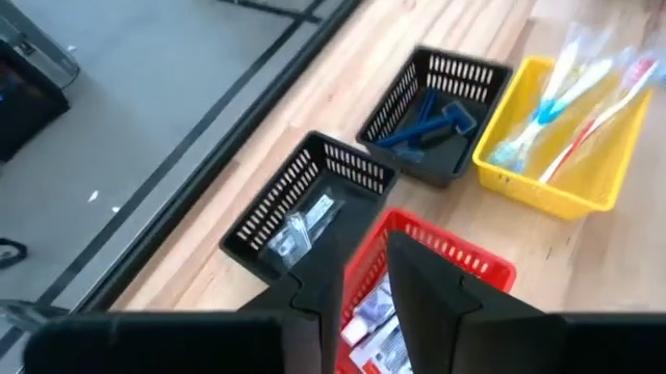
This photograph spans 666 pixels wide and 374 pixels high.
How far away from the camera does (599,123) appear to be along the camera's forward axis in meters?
0.311

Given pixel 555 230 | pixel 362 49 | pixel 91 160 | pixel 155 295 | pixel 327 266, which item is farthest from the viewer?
pixel 91 160

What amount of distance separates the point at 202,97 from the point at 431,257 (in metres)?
2.048

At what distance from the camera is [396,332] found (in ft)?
0.943

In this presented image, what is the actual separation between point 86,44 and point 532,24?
9.761ft

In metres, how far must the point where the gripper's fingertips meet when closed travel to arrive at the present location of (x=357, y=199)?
0.263

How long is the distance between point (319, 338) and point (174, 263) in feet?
1.222

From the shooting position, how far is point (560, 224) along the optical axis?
12.61 inches

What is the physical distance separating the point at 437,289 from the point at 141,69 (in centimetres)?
257.3

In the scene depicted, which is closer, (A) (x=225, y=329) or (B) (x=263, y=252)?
(A) (x=225, y=329)

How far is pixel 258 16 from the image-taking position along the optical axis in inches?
85.99

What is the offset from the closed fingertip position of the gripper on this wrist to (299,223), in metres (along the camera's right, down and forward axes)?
(-0.048, 0.015, 0.241)

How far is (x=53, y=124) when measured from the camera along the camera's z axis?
2044 mm

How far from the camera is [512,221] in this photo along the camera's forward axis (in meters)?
0.331

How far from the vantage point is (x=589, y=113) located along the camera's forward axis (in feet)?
1.044

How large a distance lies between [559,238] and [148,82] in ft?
7.679

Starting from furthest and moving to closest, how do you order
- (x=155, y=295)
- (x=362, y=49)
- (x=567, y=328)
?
(x=362, y=49), (x=155, y=295), (x=567, y=328)

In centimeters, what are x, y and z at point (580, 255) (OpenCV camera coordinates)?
(22.2, 5.9, 30.4)

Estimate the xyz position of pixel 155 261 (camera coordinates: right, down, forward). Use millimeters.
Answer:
(-209, 82, 389)

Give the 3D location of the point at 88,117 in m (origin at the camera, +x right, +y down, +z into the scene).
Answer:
(-1.493, -0.442, 2.017)

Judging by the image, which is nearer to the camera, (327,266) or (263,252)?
(327,266)

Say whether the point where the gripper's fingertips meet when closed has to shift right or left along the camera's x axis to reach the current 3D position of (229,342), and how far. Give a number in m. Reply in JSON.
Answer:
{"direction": "left", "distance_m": 0.021}

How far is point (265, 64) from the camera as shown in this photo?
75.90 inches

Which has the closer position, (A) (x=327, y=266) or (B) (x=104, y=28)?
(A) (x=327, y=266)

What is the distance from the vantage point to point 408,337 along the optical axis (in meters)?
0.085

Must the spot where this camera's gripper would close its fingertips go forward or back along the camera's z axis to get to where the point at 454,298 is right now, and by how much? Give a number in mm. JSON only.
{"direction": "back", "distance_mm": 46}

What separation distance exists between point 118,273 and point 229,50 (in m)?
1.988
